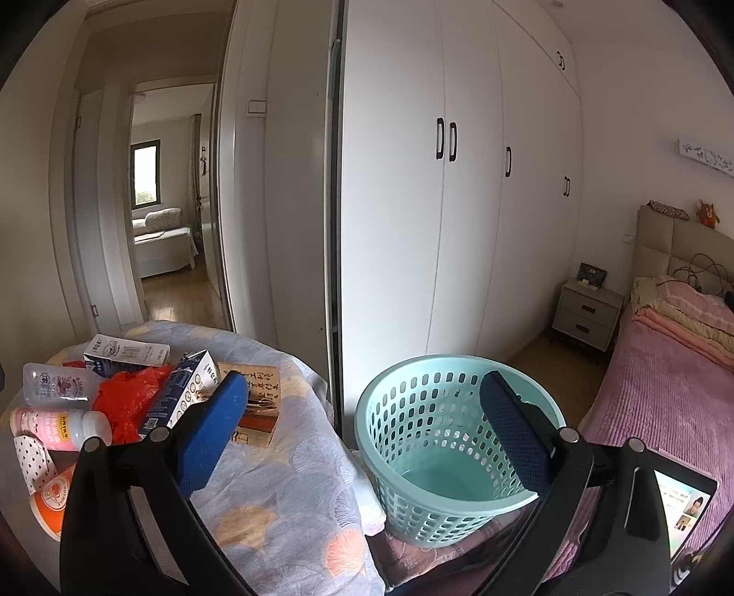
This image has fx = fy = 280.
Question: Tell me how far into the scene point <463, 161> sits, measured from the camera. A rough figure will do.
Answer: 78 cm.

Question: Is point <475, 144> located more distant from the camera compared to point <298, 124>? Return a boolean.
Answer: True

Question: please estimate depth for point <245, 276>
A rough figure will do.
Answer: 109 cm.

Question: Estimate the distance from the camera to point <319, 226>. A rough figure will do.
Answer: 65 cm.

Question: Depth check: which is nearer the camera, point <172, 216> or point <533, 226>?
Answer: Point <533, 226>.

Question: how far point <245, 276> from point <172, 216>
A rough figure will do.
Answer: 388 cm.

